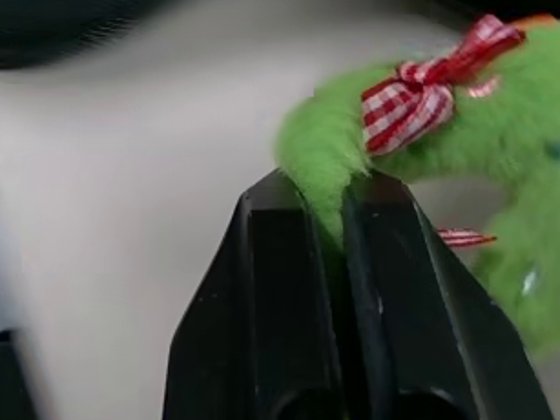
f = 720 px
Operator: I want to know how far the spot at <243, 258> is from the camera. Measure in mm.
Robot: 77 millimeters
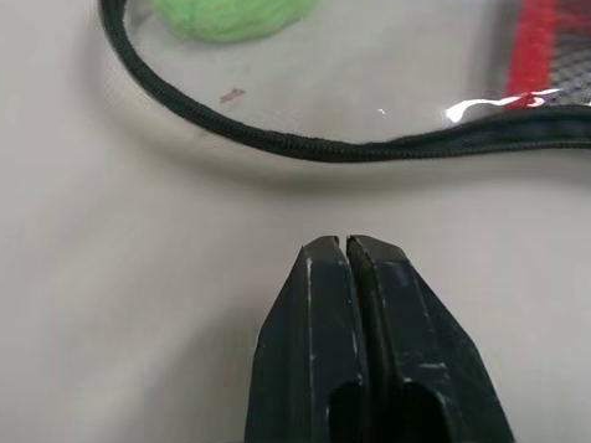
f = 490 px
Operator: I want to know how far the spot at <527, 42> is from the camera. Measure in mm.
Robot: 142 millimeters
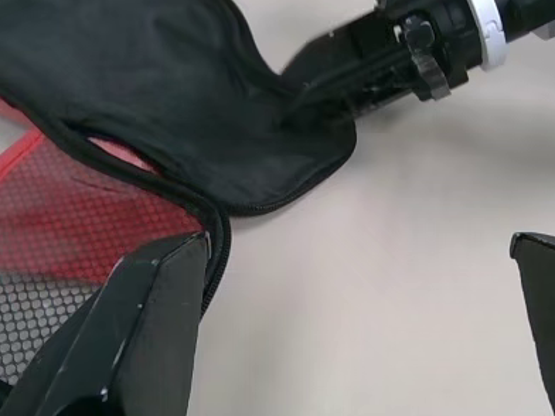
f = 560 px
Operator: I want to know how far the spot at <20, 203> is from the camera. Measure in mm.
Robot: 247 millimeters
